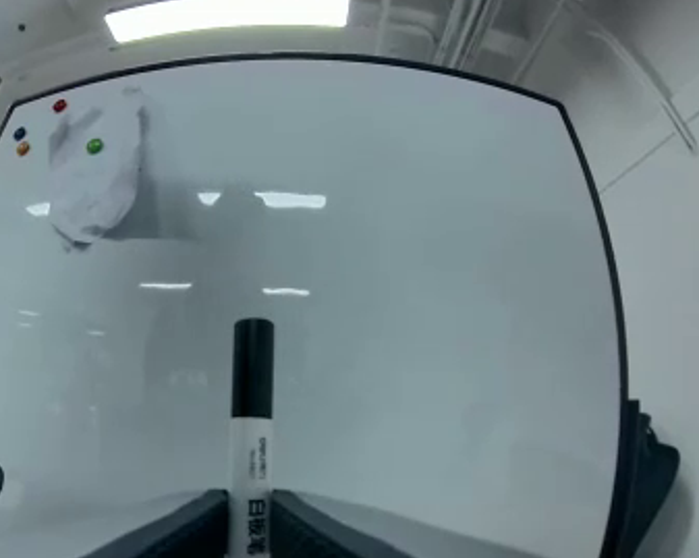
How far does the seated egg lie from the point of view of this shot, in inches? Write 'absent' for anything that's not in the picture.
absent
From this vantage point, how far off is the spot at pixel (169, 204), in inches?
15.5
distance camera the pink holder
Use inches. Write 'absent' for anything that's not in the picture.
absent
